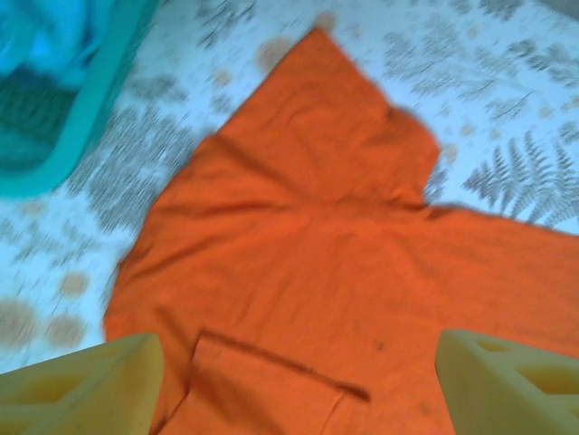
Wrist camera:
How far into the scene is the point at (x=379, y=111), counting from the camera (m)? 0.316
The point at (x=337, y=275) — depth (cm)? 31.1
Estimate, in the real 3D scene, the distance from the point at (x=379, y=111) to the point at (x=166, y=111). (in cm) 18.5
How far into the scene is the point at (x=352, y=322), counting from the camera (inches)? 12.3
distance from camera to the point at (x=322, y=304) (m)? 0.308
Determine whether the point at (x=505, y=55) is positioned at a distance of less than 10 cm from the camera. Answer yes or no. No
